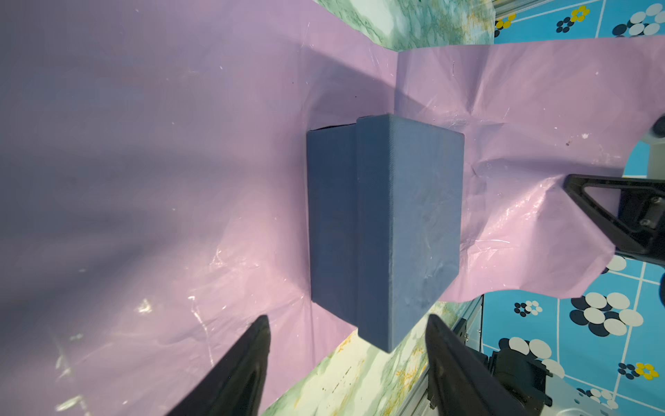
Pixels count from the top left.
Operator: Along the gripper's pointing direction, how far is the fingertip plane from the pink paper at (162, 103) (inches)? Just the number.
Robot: 2.1
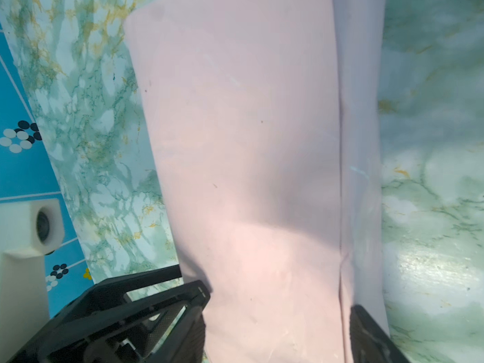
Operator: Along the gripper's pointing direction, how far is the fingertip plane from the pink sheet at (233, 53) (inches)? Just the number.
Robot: 2.3
